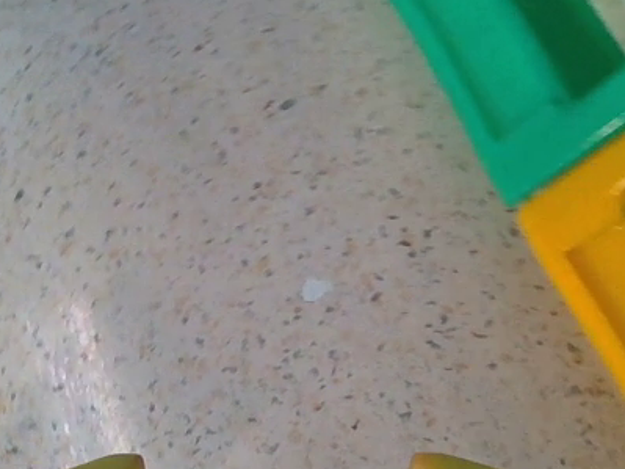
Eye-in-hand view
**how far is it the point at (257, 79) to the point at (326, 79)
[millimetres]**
About 24 millimetres.

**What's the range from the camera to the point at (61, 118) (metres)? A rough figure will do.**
It's 0.23 metres away.

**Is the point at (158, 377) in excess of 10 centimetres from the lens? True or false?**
true

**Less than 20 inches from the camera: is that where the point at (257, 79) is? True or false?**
true

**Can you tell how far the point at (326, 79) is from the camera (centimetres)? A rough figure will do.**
Close to 21 centimetres.

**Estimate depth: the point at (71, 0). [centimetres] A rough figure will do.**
Roughly 24 centimetres.

